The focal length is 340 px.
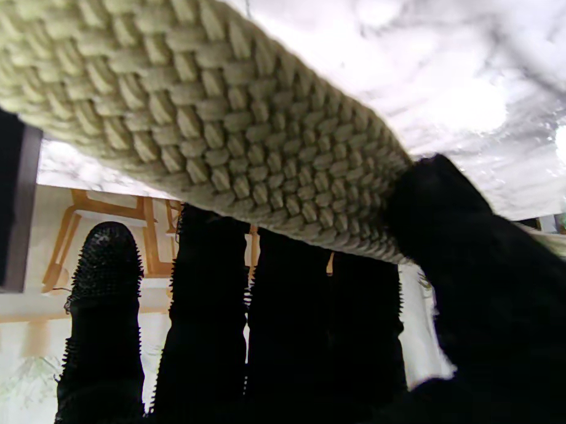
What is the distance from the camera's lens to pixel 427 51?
222 mm

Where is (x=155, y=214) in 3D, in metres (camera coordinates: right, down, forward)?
(-0.256, 0.004, 0.659)

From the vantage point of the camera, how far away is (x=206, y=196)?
2.72 inches

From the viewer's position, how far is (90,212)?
576 millimetres

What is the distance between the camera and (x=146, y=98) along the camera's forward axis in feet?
0.195

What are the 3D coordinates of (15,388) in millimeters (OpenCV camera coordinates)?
(-369, 244, 437)

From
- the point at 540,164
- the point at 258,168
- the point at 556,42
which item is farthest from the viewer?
the point at 540,164

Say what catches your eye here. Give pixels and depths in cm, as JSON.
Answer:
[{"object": "belt", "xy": [200, 113], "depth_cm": 6.2}]

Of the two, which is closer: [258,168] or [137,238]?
[258,168]

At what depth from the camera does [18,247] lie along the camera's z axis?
0.175 metres

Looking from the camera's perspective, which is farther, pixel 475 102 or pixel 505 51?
pixel 475 102

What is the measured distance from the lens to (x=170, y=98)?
0.060 metres

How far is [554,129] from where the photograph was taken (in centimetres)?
34.7

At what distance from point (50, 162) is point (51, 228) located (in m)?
0.217

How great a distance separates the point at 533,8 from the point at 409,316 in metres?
1.167

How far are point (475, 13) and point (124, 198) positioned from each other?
601 mm

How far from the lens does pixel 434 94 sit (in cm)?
27.2
